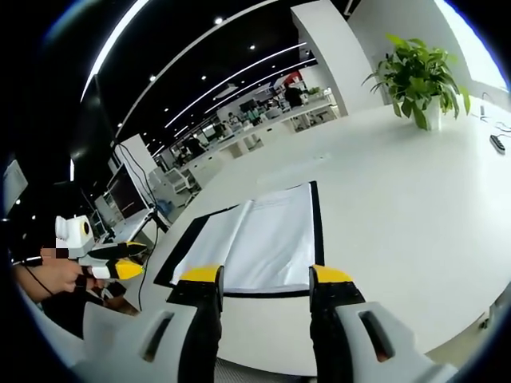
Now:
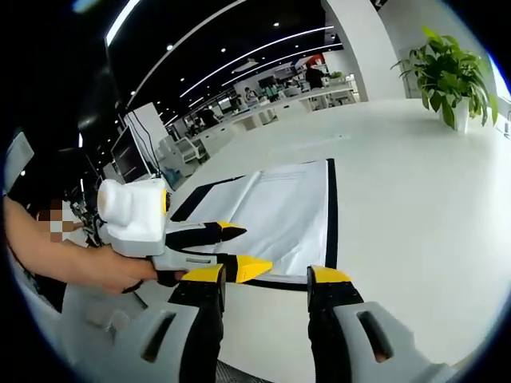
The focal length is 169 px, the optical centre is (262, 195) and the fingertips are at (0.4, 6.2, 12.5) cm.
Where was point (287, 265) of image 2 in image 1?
[284, 277]
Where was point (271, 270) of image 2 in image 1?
[271, 283]
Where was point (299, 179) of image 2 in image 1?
[287, 204]
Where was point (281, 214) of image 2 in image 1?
[274, 236]
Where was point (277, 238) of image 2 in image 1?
[273, 258]
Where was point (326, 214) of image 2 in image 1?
[312, 231]
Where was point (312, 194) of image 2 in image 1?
[300, 216]
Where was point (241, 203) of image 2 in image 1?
[238, 231]
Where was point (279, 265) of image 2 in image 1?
[276, 278]
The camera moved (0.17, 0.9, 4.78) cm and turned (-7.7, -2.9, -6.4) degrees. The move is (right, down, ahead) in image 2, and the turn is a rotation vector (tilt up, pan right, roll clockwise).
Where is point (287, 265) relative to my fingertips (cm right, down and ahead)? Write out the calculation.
In image 1: (284, 277)
Lens distortion: too large to triangulate
Depth ≈ 19.7 cm
Right of the camera ≈ 3.2 cm
Down from the camera ≈ 8.8 cm
From the fingertips = (right, down, depth) - fingertips = (3.2, 8.8, 19.7) - (0.4, 6.2, 12.5) = (2.8, 2.6, 7.2) cm
If I closed now, would that point be between the fingertips? no
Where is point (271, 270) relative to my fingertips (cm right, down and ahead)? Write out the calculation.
In image 1: (271, 283)
Lens distortion: too large to triangulate
Depth ≈ 20.1 cm
Right of the camera ≈ 1.2 cm
Down from the camera ≈ 9.7 cm
From the fingertips = (right, down, depth) - fingertips = (1.2, 9.7, 20.1) - (0.4, 6.2, 12.5) = (0.8, 3.5, 7.6) cm
If I closed now, would that point be between the fingertips? no
